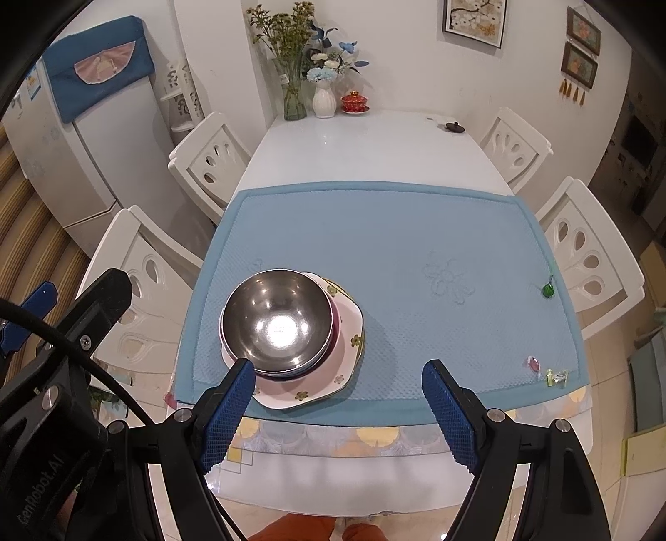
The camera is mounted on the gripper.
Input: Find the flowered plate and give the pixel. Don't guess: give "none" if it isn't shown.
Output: <348, 333>
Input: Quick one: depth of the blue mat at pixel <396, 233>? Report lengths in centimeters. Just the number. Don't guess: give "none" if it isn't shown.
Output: 48
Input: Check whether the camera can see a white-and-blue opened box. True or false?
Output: false
